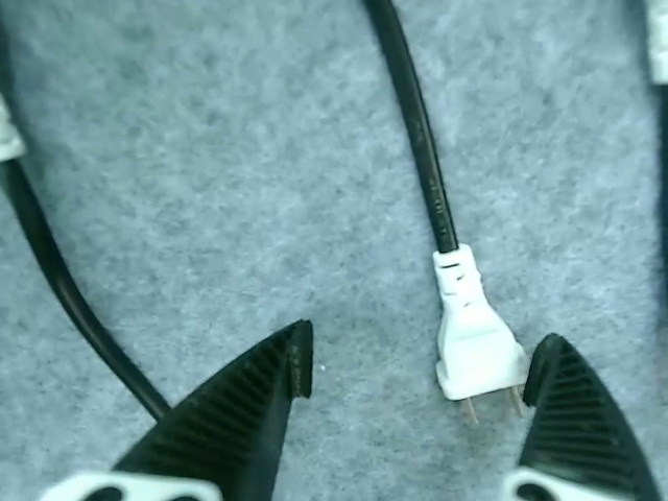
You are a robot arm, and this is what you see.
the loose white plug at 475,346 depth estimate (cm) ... 12.2
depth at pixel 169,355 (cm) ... 13.8
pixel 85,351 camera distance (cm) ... 13.8
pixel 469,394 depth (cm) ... 12.4
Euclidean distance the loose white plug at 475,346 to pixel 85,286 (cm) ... 10.6
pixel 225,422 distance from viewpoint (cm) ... 8.9
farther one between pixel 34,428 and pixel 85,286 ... pixel 34,428
